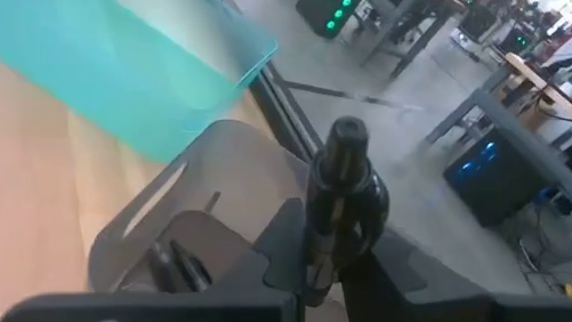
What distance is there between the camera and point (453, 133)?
3244 millimetres

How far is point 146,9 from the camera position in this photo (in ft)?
1.35

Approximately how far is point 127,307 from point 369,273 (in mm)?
49

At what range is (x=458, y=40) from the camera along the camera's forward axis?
389.6 cm

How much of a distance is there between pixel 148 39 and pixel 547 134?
301.2cm

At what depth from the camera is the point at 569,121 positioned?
8.383 ft

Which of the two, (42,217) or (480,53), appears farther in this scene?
(480,53)

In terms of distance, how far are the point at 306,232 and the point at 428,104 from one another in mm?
3853

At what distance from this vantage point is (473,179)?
263.8 centimetres

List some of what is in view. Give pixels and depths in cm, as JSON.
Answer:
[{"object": "black pen", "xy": [333, 198], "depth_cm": 7.2}]

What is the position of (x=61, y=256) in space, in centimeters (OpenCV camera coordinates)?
(-12.3, 5.2, 20.0)

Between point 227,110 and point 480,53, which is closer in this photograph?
point 227,110

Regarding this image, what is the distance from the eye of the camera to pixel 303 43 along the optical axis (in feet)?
10.15

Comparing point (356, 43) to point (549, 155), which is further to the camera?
point (356, 43)

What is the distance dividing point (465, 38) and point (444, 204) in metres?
2.26

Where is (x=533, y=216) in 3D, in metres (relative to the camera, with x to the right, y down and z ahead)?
(1.882, 0.420, 2.846)

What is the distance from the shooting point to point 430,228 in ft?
7.03

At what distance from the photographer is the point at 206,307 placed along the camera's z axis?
0.112ft
